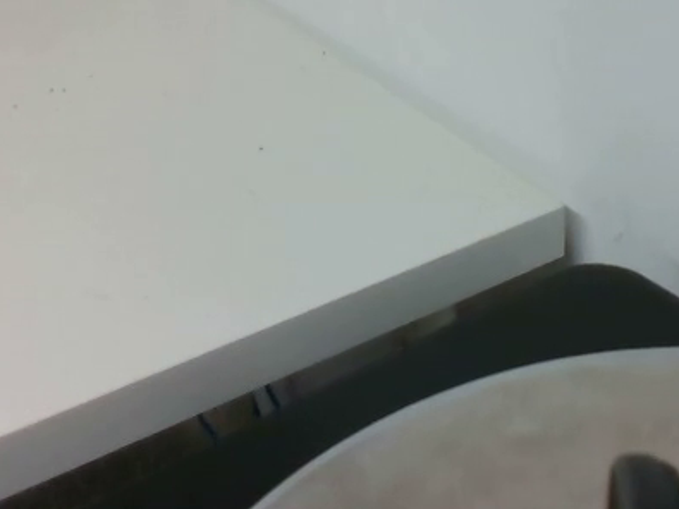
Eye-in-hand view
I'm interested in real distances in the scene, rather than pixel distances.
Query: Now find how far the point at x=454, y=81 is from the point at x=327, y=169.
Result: ~9.2 cm.
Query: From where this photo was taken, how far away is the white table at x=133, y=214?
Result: ~59.4 cm.
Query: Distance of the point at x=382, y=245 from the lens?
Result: ~55.0 cm.
